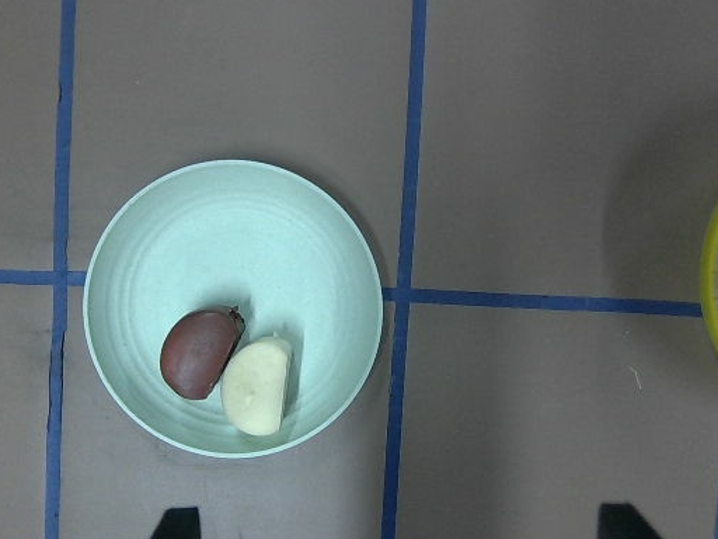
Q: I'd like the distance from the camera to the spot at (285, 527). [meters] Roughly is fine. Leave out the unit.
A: 0.46
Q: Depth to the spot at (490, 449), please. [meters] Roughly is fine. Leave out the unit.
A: 0.47
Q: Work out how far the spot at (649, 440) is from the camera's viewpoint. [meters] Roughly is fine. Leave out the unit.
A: 0.47
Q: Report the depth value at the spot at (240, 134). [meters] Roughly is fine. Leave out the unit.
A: 0.46
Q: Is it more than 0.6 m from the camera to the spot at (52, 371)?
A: No.
